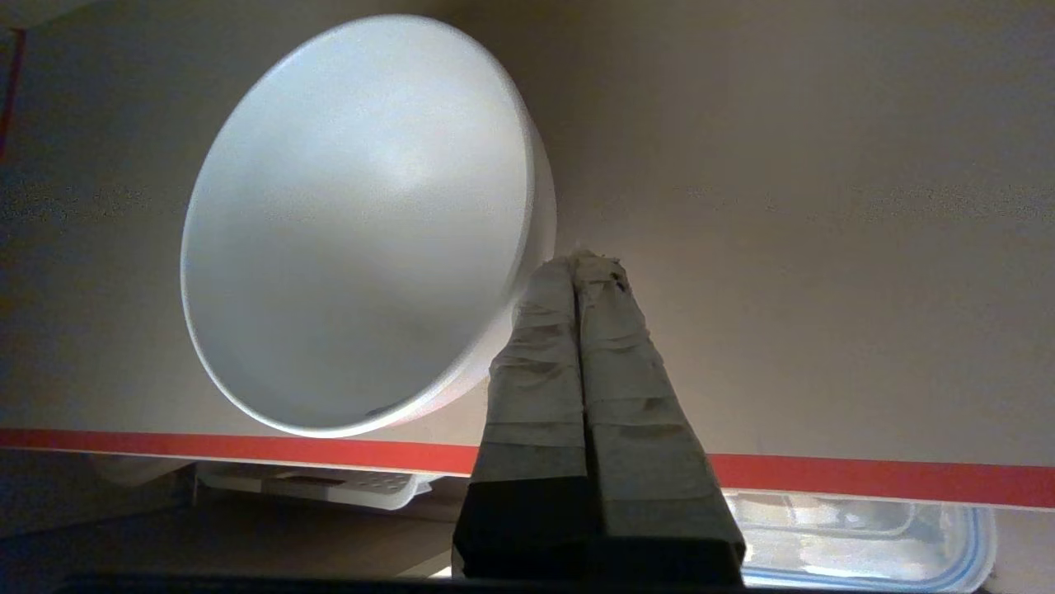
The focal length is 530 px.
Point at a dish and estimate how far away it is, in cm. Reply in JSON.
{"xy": [354, 223], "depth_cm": 18.8}
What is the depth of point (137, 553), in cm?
46.2
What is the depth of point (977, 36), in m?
0.151
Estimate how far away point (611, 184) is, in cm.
18.2
